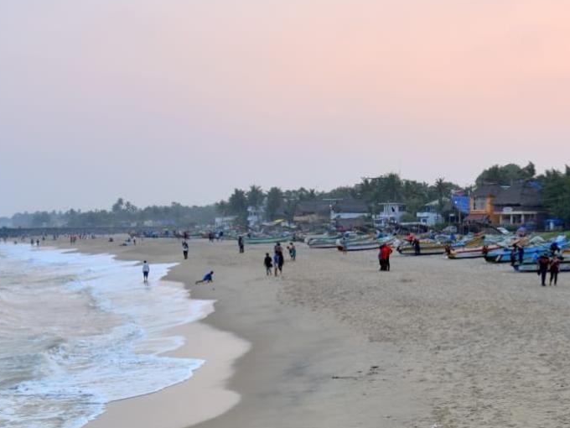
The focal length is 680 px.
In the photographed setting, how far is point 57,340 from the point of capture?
70.1 ft

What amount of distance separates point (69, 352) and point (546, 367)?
12.7m

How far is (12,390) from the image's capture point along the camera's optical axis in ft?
49.1

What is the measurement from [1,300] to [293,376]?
23.1 meters

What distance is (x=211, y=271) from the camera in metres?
42.0

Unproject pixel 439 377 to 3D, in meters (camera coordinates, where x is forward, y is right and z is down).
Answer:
(12.18, 2.86, 3.04)

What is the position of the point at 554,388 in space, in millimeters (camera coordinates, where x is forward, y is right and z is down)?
(10519, 4458, 2881)

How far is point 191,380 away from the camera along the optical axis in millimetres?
15131

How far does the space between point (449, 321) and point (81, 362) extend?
9663 mm

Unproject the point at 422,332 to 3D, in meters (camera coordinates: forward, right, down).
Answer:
(17.23, 3.56, 3.09)

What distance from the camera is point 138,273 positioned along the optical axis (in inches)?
2050

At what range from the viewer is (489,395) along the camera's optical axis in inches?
414

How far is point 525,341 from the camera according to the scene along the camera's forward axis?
48.3 feet

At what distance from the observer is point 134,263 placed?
64042 mm

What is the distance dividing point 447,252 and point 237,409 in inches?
1557

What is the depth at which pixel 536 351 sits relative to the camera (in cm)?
1361
